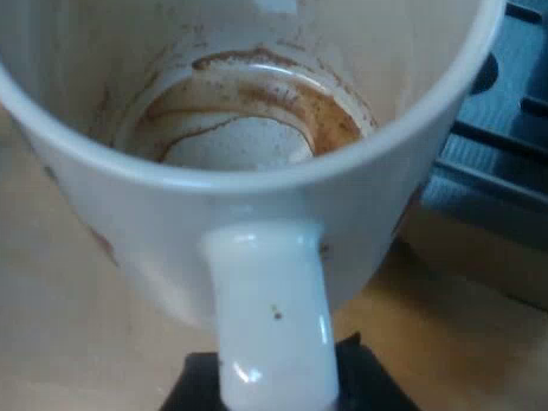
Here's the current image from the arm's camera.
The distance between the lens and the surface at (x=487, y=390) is 279 mm.
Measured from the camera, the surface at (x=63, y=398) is 290 mm away.
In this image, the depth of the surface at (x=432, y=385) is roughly 281 mm.
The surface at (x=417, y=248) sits 281 mm from the camera.
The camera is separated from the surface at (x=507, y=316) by 287 mm.
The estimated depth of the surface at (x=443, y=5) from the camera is 132 mm.
